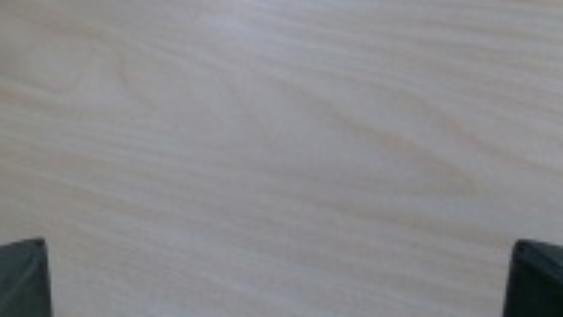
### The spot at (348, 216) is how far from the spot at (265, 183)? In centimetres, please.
2.5 centimetres

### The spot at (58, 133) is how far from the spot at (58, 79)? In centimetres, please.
2.6 centimetres

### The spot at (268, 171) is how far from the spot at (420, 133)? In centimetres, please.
4.4 centimetres

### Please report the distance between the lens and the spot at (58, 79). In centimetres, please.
21.5 centimetres

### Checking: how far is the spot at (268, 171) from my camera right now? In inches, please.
7.1 inches

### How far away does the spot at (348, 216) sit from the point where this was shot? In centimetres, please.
16.9 centimetres

